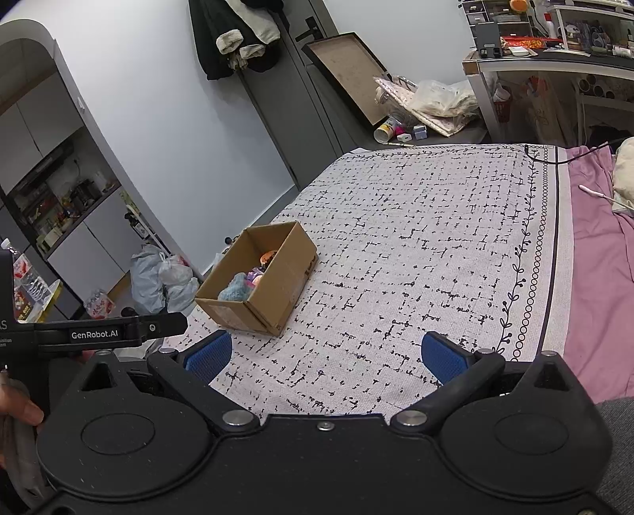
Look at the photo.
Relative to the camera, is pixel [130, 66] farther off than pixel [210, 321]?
Yes

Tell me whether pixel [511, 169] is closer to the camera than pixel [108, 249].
Yes

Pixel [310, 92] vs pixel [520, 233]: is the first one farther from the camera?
Yes

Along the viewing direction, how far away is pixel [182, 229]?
150.3 centimetres

